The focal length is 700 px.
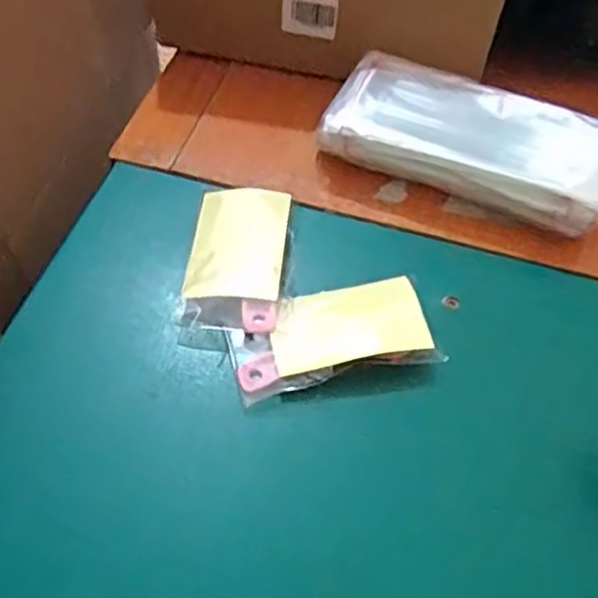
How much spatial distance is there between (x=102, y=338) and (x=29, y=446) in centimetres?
7.9

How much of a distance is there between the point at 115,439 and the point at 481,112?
32.0 cm

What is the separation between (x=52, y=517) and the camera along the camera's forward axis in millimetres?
369

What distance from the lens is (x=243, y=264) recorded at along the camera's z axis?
0.444 meters

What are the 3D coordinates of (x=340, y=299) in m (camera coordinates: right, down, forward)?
(0.024, 0.002, 0.434)

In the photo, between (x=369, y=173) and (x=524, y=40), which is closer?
(x=369, y=173)

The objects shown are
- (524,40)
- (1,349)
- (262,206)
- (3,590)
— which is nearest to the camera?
(3,590)

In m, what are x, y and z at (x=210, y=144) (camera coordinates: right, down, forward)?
(-0.067, -0.111, 0.533)

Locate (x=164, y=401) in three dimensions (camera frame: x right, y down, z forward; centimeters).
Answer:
(-8.1, 6.2, 40.7)

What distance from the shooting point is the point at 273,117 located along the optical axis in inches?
21.78

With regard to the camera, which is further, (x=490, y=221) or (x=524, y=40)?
(x=524, y=40)

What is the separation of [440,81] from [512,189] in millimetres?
96

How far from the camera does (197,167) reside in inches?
20.27

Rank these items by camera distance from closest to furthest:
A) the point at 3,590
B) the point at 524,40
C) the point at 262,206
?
the point at 3,590 < the point at 262,206 < the point at 524,40

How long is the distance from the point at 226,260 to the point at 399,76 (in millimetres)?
180

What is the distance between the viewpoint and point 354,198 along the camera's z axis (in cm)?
50.1

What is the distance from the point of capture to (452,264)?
18.65 inches

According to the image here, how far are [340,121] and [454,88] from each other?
0.268ft

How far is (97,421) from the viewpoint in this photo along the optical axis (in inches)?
15.57

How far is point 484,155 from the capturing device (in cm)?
48.3

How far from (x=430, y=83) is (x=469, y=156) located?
0.063 meters

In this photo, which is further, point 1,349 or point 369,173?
point 369,173

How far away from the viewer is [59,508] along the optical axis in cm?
37.2
